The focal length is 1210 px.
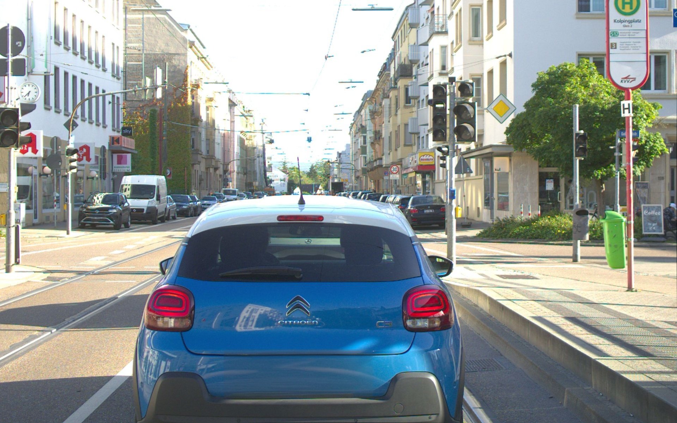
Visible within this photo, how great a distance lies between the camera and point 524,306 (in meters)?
12.7

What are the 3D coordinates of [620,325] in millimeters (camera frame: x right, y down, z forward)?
(2596, 1072, 11045)

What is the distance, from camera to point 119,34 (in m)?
70.5

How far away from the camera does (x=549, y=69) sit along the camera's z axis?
48127 mm

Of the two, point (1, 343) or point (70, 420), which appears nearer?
point (70, 420)

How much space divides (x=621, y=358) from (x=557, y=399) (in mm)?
554

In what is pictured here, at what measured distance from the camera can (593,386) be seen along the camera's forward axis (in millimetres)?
8620

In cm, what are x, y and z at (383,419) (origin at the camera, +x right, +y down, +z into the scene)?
(23, 101, 579)

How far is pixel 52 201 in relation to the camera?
2095 inches

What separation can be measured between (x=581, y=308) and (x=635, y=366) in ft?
14.1

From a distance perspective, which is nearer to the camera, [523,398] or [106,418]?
[106,418]

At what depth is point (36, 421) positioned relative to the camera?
796 cm

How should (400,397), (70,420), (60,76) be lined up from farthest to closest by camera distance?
(60,76), (70,420), (400,397)

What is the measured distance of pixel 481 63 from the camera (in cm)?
5661

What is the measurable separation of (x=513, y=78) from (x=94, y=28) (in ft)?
78.2

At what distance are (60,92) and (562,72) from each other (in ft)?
81.0

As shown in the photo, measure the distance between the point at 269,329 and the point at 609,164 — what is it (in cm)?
3489

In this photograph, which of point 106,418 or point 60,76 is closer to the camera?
point 106,418

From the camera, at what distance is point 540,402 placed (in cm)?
879

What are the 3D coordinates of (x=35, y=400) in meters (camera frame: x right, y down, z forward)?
(-2.21, 1.41, 8.87)

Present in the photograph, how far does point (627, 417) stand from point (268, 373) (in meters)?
2.77

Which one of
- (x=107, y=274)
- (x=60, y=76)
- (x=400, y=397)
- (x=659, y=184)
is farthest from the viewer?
(x=60, y=76)

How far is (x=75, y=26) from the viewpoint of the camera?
190 feet
